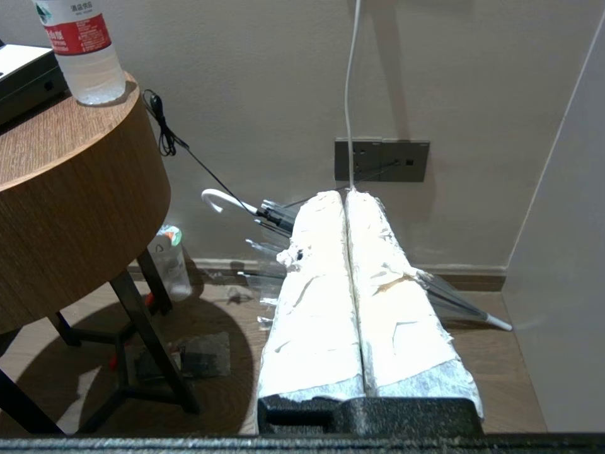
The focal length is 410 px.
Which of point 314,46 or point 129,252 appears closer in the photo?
point 129,252

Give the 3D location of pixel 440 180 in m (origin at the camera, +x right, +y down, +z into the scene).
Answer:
(0.280, -0.095, 0.817)

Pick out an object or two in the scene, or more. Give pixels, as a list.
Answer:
- clear umbrella [255, 211]
- red-capped water bottle [82, 53]

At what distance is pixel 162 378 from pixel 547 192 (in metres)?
0.874

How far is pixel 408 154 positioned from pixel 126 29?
1.767ft

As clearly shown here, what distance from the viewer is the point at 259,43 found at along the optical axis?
0.662 metres

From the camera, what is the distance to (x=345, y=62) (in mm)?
671

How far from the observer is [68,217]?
16.33 inches

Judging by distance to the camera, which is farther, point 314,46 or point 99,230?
point 314,46

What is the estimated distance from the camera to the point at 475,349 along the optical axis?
904mm

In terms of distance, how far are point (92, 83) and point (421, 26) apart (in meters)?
0.481

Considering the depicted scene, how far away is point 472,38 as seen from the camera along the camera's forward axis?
63.2 centimetres

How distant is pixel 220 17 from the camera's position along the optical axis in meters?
0.638

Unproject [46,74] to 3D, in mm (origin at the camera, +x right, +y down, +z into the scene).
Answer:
(-317, -189, 499)

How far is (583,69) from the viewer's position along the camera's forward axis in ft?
2.118

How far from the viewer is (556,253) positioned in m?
0.736

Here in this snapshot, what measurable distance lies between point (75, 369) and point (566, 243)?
3.442 feet

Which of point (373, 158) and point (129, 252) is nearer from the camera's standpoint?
point (129, 252)
